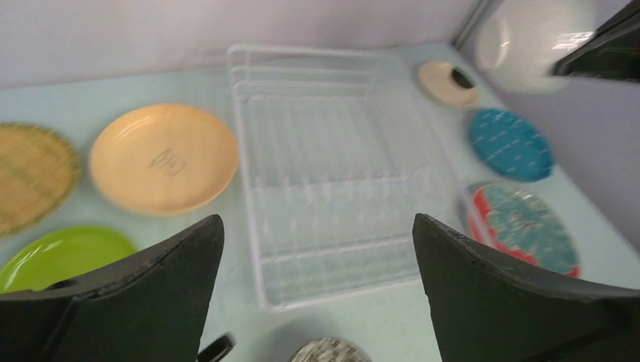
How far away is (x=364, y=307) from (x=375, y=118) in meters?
0.372

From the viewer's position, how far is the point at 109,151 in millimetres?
466

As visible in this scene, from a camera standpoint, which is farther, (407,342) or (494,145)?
(494,145)

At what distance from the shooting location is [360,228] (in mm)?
519

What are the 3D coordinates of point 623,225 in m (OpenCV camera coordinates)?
(0.647, 0.094, 0.690)

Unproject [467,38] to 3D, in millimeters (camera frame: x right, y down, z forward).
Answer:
(399, -393, 881)

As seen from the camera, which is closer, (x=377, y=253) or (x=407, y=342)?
(x=407, y=342)

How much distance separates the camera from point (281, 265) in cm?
45.7

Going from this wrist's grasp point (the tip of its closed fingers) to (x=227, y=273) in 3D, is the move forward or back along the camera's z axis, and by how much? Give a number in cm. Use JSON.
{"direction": "forward", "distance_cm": 28.4}

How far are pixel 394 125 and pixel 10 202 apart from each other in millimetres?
617

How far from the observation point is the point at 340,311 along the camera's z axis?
44.4 centimetres

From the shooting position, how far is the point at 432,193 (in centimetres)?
59.6

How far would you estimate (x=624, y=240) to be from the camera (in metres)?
0.655

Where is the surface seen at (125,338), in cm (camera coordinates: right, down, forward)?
(-4.5, 3.6, 7.4)

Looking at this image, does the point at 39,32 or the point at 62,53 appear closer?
the point at 39,32

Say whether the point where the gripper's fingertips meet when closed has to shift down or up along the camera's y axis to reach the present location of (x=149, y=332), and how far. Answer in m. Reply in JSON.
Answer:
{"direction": "down", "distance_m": 0.022}

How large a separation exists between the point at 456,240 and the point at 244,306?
1.220ft

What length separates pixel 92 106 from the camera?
515mm

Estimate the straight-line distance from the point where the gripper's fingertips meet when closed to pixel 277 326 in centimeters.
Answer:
31.8

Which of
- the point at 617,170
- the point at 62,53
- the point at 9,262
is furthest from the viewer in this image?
the point at 617,170

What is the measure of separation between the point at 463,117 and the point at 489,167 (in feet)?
0.448

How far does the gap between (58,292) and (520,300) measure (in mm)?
95

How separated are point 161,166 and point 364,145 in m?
0.351

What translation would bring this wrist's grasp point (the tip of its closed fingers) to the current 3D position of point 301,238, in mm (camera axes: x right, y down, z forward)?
(-29, 67, 337)

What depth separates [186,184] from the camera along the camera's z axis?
483 millimetres

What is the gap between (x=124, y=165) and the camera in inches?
18.54

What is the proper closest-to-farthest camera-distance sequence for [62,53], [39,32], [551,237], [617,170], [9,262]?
[9,262] < [39,32] < [62,53] < [551,237] < [617,170]
